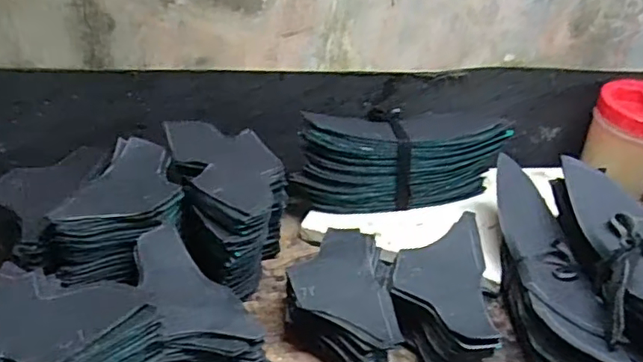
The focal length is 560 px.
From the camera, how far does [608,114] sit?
71.1 centimetres

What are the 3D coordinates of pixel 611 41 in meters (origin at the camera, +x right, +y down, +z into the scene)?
(0.384, -0.185, 0.749)

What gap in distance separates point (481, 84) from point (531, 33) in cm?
8.7

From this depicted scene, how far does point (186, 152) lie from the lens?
593mm

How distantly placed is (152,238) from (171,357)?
11.6cm

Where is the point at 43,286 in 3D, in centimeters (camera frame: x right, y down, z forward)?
(-20.6, 7.8, 41.8)

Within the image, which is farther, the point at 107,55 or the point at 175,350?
the point at 107,55

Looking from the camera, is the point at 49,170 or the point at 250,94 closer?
the point at 49,170

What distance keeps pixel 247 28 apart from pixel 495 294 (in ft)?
1.312

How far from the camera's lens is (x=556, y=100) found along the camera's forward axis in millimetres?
773

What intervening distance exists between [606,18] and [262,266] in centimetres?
54.2

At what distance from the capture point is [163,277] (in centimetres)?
48.9

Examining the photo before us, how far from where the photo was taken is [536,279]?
532mm

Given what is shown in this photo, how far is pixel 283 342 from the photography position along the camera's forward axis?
526 millimetres

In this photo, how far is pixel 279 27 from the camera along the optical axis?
653 millimetres

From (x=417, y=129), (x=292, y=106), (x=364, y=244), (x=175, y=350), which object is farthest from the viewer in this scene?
(x=292, y=106)

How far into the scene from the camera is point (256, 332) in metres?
0.457

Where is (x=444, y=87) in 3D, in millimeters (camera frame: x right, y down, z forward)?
(155, -117, 711)

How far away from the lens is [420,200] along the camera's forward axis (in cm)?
67.8

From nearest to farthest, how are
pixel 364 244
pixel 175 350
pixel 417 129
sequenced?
1. pixel 175 350
2. pixel 364 244
3. pixel 417 129

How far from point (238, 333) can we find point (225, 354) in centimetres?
2.0

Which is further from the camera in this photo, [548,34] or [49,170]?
[548,34]

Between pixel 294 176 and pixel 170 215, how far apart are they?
155 millimetres
